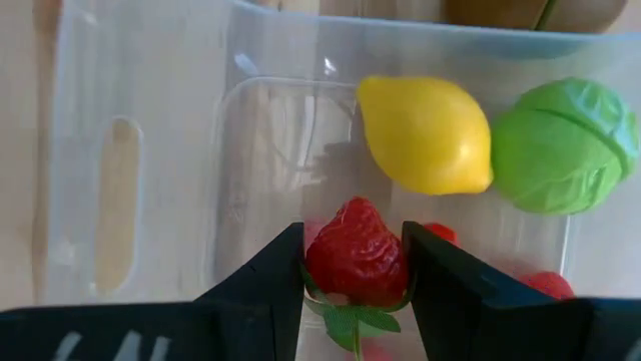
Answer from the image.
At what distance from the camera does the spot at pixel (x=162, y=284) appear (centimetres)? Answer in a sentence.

The camera is separated from the spot at pixel (x=162, y=284) by 17.0 centimetres.

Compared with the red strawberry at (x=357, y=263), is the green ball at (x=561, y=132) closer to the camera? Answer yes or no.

no

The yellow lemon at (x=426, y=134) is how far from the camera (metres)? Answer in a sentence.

Measured from the camera, the yellow lemon at (x=426, y=134) is 0.119 metres away.

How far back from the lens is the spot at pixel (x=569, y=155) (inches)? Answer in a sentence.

Measured from the camera, the spot at pixel (x=569, y=155) is 4.4 inches away.

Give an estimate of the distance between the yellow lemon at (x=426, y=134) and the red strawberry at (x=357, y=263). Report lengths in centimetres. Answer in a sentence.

The red strawberry at (x=357, y=263) lies at a distance from the yellow lemon at (x=426, y=134) of about 5.7 centimetres.

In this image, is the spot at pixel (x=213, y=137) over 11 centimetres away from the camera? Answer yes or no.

yes

